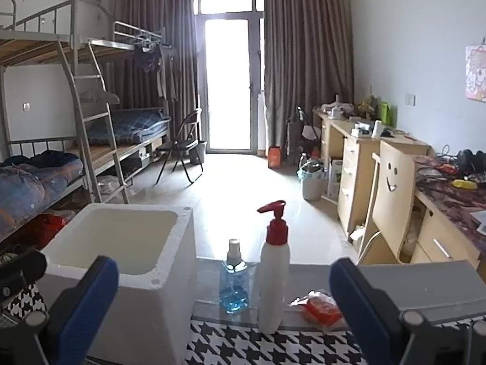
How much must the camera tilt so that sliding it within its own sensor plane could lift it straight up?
Around 22 degrees.
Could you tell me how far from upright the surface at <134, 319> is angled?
Around 0 degrees.
